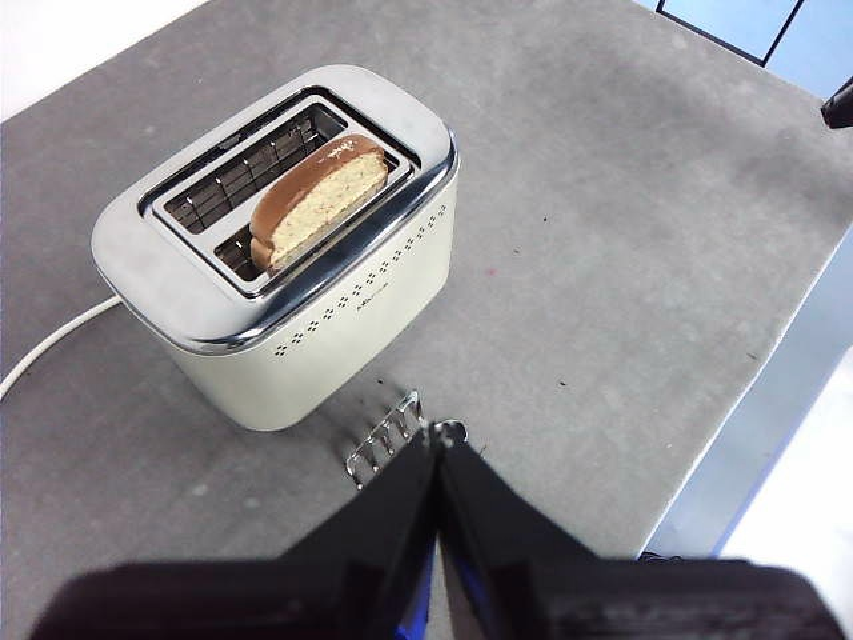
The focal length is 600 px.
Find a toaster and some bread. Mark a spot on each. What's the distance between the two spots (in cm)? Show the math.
Toaster: at (264, 340), depth ~ 37.8 cm
Bread: at (344, 172), depth ~ 39.5 cm
Offset in the image plane ~ 11.9 cm
Depth offset = 39.5 - 37.8 = 1.7 cm
Distance = sqrt(offset in the image plane**2 + depth offset**2) = sqrt(11.9**2 + 1.7**2) = 12.0 cm
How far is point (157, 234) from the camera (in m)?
0.401
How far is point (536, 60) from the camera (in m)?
0.768
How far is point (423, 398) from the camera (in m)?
0.544
